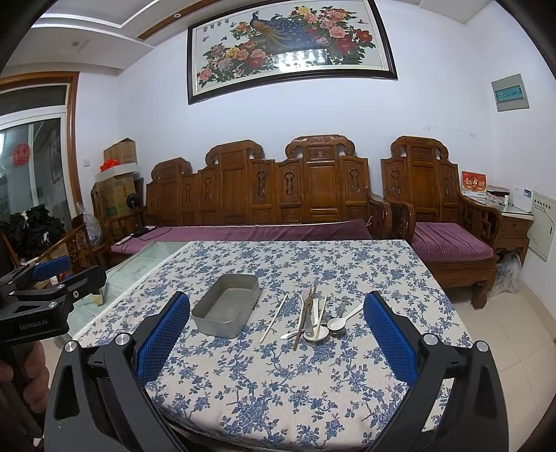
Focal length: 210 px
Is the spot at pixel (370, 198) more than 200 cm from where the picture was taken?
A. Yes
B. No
B
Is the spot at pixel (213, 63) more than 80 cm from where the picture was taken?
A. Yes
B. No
A
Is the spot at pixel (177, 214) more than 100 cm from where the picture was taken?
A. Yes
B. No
A
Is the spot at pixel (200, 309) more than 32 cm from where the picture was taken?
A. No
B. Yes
B
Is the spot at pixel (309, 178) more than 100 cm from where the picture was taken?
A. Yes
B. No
A
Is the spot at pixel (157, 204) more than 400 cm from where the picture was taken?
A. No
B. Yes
A
